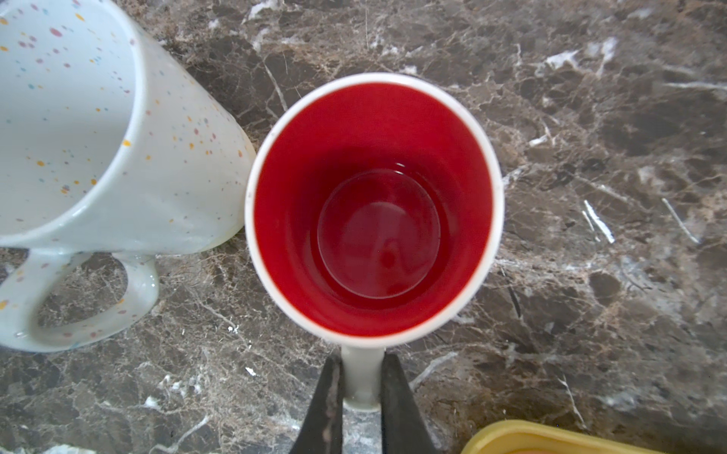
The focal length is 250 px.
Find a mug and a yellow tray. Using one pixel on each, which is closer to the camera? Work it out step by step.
Mug: at (375, 207), depth ≈ 14.7 cm
Yellow tray: at (506, 437), depth ≈ 12.6 cm
Depths: 12.6 < 14.7
Answer: yellow tray
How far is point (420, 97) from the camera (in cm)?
8.8
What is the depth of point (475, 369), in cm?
14.5
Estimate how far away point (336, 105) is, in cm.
9.4
